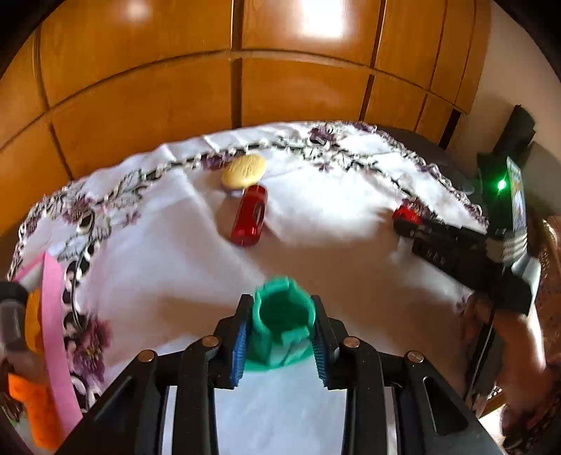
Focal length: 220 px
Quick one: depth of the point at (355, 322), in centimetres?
15.1
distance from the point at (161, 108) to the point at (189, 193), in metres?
0.237
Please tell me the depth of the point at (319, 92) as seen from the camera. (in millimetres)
426
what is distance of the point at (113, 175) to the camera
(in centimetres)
25.1
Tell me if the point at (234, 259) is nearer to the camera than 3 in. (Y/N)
N.
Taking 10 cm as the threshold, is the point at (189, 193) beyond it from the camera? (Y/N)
Y.
